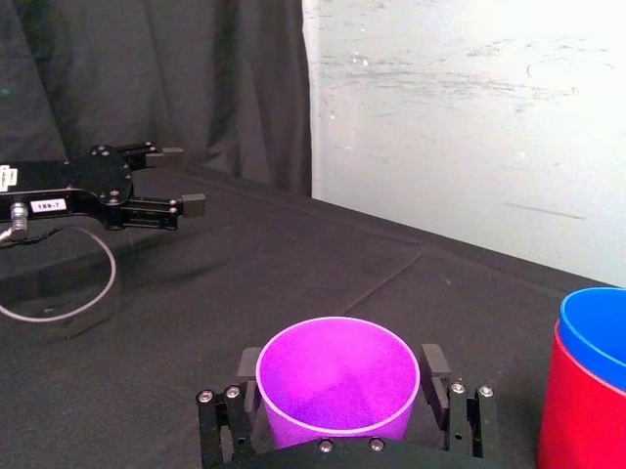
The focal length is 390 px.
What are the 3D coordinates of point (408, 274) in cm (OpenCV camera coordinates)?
(8.9, 3.2, 37.3)

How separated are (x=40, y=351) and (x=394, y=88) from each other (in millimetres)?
688

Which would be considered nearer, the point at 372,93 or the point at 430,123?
the point at 430,123

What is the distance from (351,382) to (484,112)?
23.67 inches

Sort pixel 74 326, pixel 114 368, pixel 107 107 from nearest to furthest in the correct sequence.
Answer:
pixel 114 368
pixel 74 326
pixel 107 107

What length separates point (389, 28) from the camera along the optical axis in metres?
0.704

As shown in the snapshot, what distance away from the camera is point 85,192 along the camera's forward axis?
0.284m

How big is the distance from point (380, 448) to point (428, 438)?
115 millimetres

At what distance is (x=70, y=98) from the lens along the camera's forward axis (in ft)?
2.101

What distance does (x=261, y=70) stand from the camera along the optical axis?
80.7cm

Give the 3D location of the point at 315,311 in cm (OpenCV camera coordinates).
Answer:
(-0.1, 5.9, 32.3)

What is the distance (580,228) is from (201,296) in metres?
0.587

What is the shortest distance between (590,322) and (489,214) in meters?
0.549

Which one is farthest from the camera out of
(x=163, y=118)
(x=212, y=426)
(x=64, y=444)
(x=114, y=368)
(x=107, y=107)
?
(x=163, y=118)

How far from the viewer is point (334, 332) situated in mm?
181

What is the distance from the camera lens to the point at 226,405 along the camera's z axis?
14.8cm

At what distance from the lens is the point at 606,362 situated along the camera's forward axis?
13.8cm

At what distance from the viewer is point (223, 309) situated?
0.326 meters

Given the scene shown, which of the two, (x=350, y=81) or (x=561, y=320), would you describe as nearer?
(x=561, y=320)

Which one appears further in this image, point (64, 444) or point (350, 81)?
point (350, 81)

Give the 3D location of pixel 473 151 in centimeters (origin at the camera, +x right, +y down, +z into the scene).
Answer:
(27.7, -15.7, 67.7)

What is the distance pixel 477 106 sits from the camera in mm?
648
